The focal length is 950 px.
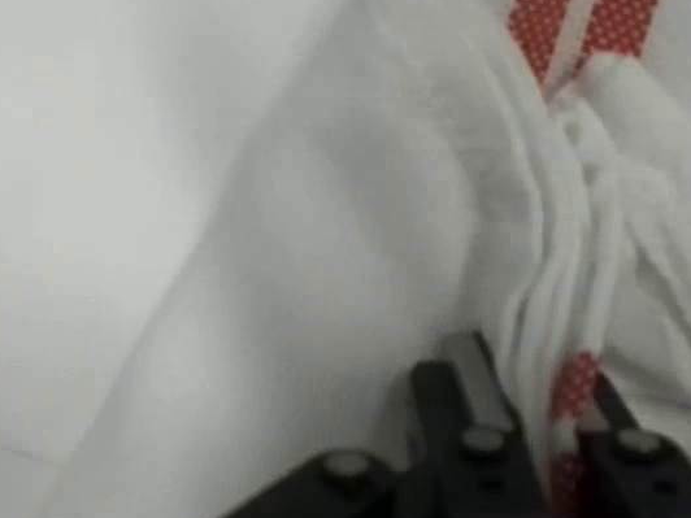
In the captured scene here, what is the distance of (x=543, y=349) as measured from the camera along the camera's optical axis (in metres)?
0.16

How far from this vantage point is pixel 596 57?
167mm

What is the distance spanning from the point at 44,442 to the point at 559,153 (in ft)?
0.40

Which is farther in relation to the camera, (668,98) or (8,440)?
(8,440)

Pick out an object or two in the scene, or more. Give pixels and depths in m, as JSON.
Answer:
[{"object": "cloth", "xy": [376, 243], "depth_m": 0.176}]

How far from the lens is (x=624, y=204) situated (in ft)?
0.54

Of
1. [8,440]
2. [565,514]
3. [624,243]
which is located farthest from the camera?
[8,440]

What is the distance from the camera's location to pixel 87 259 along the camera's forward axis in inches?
7.63

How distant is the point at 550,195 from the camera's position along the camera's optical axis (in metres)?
0.16

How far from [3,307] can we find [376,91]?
9.1 cm

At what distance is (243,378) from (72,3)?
81 millimetres

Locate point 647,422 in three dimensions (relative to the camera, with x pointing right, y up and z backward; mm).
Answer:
(54, -30, -172)

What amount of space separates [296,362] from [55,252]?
56 mm

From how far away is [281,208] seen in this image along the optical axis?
0.18 metres

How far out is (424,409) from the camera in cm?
14.8

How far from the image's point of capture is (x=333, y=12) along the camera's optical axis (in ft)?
0.59

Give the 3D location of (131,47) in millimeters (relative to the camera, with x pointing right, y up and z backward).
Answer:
(-42, 41, -188)

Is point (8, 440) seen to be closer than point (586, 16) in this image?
No
